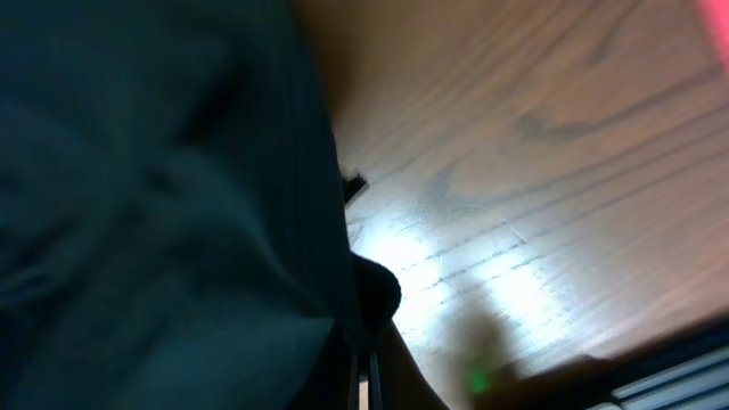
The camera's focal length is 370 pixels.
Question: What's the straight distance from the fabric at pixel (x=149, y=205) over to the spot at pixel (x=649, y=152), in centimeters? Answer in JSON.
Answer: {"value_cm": 34.5}

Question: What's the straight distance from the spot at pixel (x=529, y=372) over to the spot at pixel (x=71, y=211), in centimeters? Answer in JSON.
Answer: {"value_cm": 38.2}

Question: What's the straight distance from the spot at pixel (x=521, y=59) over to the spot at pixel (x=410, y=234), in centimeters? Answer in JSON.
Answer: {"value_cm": 13.3}

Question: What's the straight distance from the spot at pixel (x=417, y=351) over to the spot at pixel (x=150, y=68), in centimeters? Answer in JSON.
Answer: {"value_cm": 28.7}

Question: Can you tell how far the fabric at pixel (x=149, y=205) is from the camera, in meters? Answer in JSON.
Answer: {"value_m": 0.276}

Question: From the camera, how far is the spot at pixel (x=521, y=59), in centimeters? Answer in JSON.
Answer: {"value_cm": 22.2}

